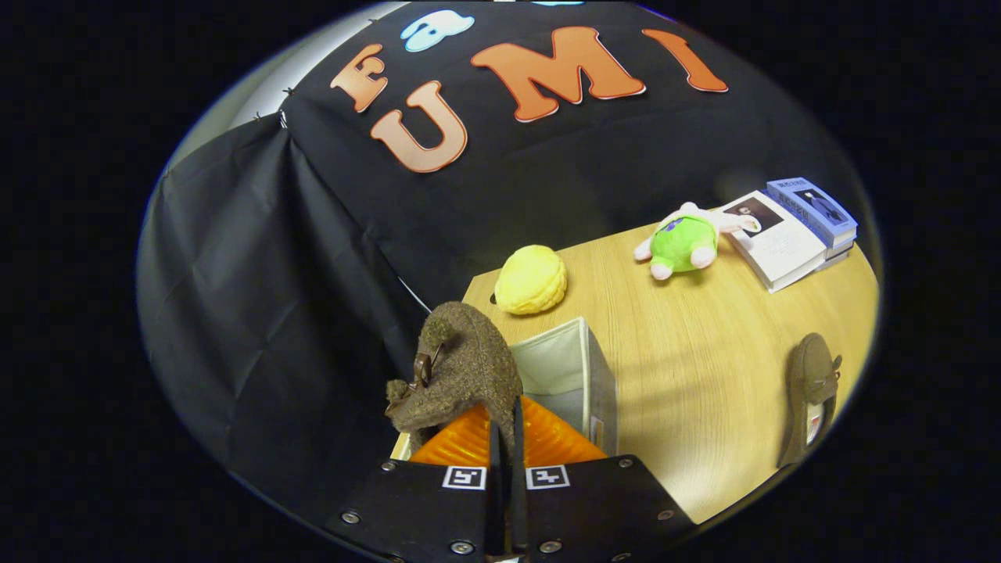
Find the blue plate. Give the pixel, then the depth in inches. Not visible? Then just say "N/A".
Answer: N/A
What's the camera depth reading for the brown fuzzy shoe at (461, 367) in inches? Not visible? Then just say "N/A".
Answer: 5.5
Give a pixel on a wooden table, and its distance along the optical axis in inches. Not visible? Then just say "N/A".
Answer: (704, 367), 10.3 in
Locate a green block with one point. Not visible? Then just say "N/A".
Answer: N/A
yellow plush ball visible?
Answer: yes
